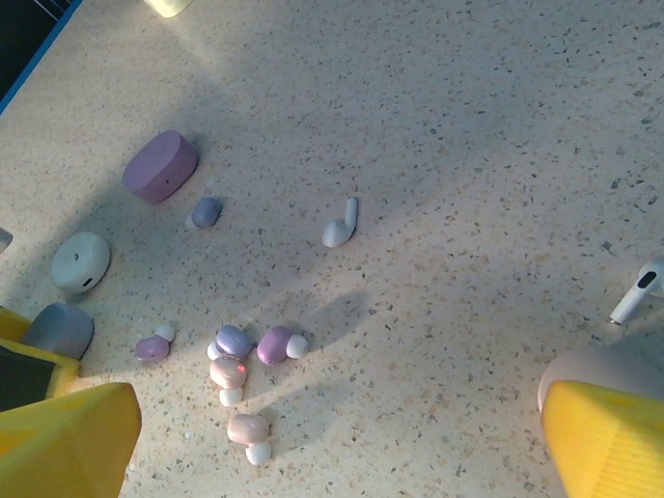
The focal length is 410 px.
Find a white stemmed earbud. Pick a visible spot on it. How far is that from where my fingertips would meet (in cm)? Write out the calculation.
Where the fingertips would meet: at (339, 404), depth ~ 9.3 cm
White stemmed earbud: at (339, 224), depth ~ 23.0 cm
Forward = object depth - fingertip depth = 23.0 - 9.3 = 13.7 cm
Right of the fingertips ~ 0.2 cm
Down from the fingertips ~ -5.1 cm
Distance = sqrt(forward**2 + right**2 + down**2) = sqrt(13.7**2 + 0.2**2 + (-5.1)**2) = 14.6 cm
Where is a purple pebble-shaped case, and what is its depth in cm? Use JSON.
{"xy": [160, 166], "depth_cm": 29.9}
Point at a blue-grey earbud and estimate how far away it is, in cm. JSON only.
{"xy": [205, 213], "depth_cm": 27.8}
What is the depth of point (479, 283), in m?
0.193
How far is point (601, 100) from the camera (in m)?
0.205
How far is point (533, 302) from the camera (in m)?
0.180
